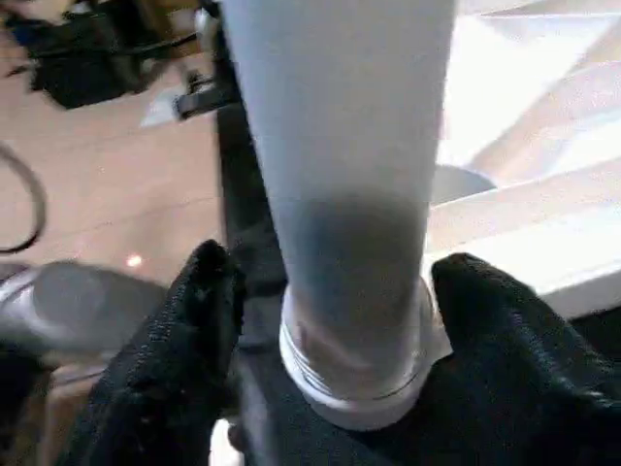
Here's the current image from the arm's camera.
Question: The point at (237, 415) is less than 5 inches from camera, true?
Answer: no

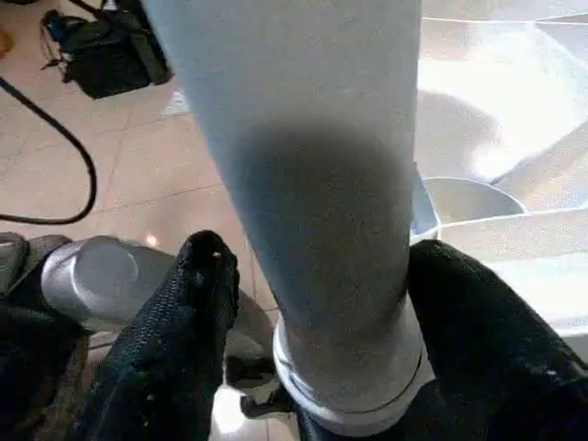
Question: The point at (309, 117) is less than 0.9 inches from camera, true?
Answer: no

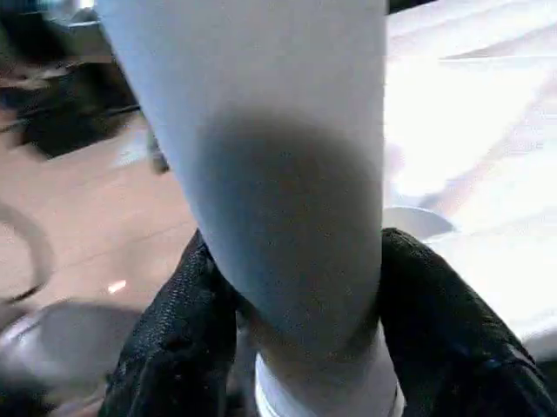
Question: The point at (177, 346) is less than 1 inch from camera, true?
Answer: no

